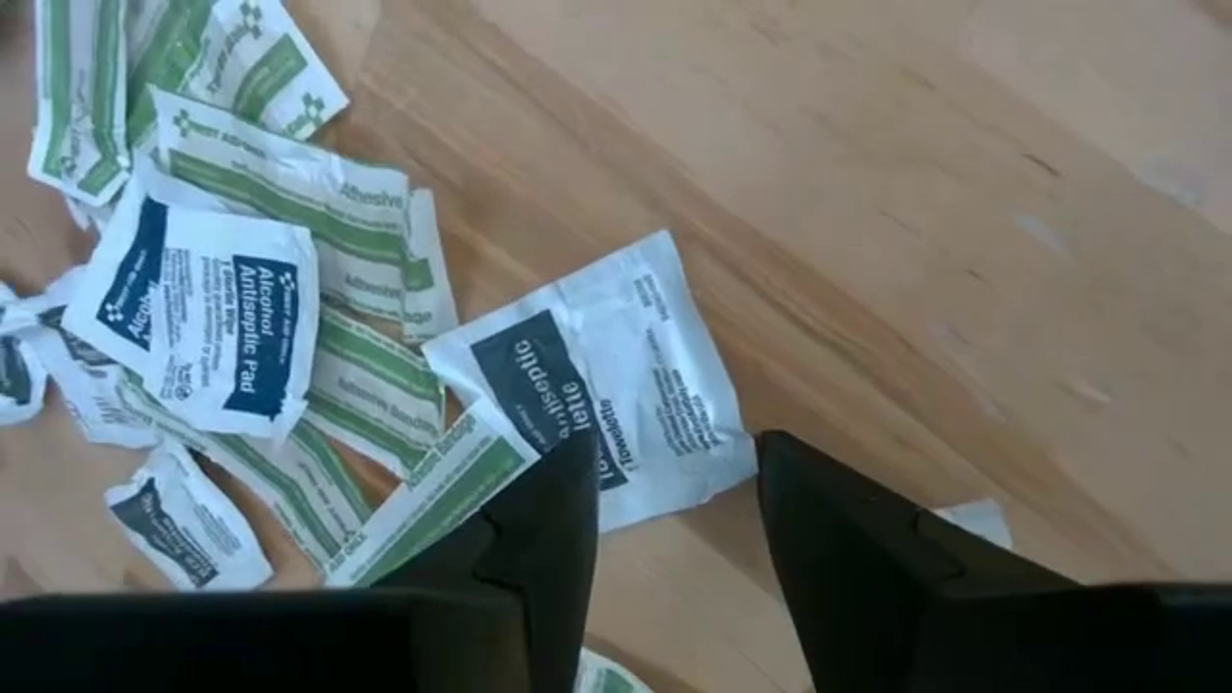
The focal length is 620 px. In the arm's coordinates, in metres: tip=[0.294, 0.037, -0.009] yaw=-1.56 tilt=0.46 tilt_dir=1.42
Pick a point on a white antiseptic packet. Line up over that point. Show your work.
White antiseptic packet: pixel (599, 393)
Where the gripper would land: (697, 441)
Offset right in the picture ≈ -0.020 m
Offset up in the picture ≈ 0.006 m
Picture right, in the arm's axes = (cos(yaw), sin(yaw)) = (cos(-1.56), sin(-1.56)) = (0.011, -1.000)
Picture up, in the arm's axes = (-sin(yaw), cos(yaw)) = (1.000, 0.011)
Move = offset right × picture right + offset up × picture up = -0.020 × (0.011, -1.000) + 0.006 × (1.000, 0.011) = (0.006, 0.020) m
New position = tip + move = (0.294, 0.037) + (0.006, 0.020) = (0.300, 0.057) m
Distance to move = √(0.006² + 0.020²) = 0.021 m
Already lined up (within 0.02 m)? 0.021 ≥ 0.02, so no
